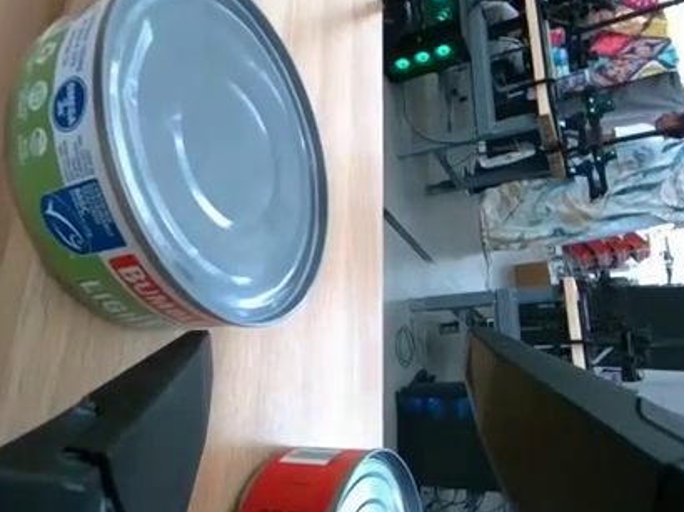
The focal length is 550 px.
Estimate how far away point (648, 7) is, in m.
3.472
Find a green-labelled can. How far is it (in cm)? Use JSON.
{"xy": [172, 175], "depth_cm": 11.0}
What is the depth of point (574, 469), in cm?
7.1
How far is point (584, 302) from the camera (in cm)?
279.3
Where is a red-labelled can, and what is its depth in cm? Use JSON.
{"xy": [331, 509], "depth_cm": 14.2}
